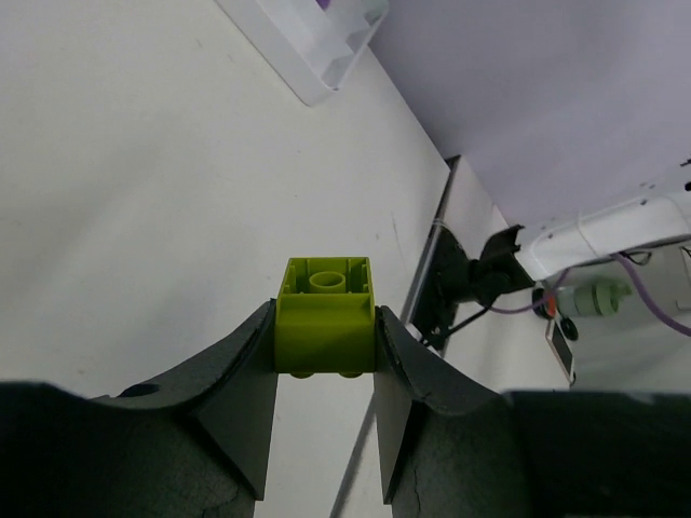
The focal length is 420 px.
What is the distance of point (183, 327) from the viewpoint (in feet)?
1.158

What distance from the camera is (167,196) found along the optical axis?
36.7 cm

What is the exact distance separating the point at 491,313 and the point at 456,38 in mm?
474

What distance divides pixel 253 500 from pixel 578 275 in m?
1.124

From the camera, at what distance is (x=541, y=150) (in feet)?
2.448

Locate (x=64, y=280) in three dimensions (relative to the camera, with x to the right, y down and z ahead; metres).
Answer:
(-0.199, 0.013, 0.298)

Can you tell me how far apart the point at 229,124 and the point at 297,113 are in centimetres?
10.5

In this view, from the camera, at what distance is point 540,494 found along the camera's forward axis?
0.113 feet

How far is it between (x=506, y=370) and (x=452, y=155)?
0.418 m

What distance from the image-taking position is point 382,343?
113mm

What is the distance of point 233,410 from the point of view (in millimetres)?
80

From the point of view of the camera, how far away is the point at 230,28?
459 millimetres

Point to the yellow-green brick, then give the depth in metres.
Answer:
[324, 329], 0.127 metres

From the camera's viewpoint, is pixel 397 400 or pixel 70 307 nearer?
pixel 397 400

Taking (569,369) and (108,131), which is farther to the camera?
(569,369)

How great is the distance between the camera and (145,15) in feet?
1.268

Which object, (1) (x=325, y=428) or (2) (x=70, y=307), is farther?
(1) (x=325, y=428)

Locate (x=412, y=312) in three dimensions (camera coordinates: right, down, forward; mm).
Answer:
(95, 70, 583)
